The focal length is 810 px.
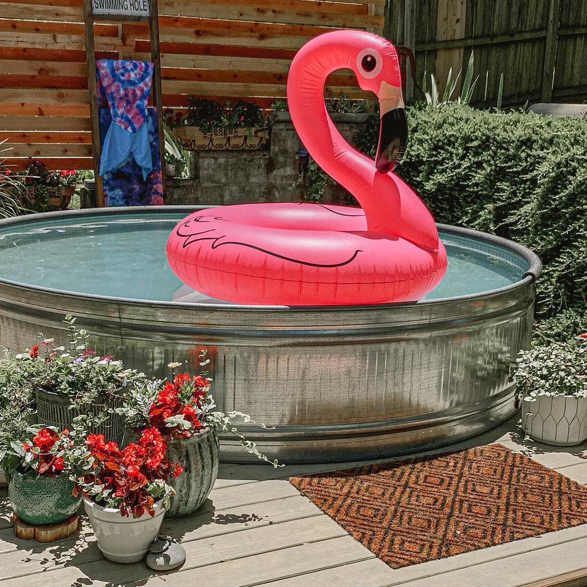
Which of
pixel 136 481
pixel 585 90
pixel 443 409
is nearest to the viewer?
pixel 136 481

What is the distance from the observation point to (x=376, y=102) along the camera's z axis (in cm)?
936

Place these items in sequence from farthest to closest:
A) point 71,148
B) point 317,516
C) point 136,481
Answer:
1. point 71,148
2. point 317,516
3. point 136,481

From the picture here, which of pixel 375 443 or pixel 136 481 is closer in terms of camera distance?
pixel 136 481

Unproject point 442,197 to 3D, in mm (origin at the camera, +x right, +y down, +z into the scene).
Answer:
(1225, -792, 6791)

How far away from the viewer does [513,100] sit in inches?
448

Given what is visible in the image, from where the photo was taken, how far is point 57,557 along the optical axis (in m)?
2.85

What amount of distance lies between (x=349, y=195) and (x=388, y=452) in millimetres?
5307

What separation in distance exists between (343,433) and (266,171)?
17.2ft

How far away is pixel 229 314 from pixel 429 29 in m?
8.11

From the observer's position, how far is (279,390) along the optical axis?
11.9 feet

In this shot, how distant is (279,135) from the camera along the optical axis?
8.57 m

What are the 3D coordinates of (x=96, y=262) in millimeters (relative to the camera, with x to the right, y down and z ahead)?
(-1538, -245, 6230)

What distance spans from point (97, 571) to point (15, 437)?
2.01ft

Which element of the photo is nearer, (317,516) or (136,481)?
(136,481)

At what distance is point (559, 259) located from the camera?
5.15 metres

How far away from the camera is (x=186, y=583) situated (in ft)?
8.96

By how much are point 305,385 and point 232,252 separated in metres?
0.77

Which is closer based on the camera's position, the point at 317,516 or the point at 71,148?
the point at 317,516

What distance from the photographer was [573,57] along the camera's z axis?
11.6 meters

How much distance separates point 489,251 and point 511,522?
2858 millimetres

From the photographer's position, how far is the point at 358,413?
12.2 ft

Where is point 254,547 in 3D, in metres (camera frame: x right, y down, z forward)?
(-0.15, 0.95, 2.98)
